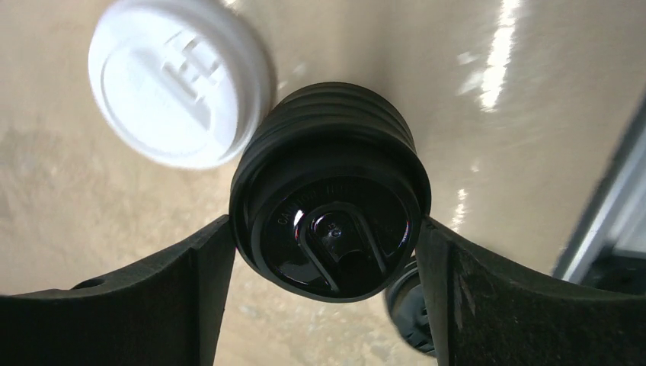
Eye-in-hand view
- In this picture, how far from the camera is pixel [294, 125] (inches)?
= 5.2
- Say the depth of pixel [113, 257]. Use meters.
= 0.255
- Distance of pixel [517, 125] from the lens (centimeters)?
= 16.8
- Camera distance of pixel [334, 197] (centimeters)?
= 12.6
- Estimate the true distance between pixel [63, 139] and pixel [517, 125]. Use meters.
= 0.268
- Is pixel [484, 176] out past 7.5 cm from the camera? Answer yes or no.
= yes
